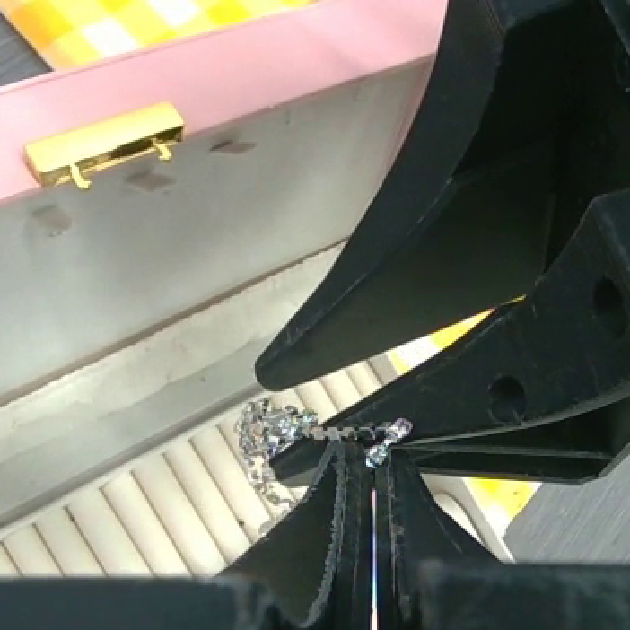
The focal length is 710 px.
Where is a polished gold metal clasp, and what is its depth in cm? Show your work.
Location: (70, 155)
Edges: (33, 173), (184, 127)
Span in pixels = √((184 − 33)² + (173 − 127)²) = 158 px
True span ≈ 3.2 cm
Depth = focal length × true span ÷ span in pixels = 710 × 3.2 ÷ 158 = 14.4 cm
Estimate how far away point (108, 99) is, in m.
0.153
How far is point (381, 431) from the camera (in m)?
0.142
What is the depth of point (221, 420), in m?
0.316
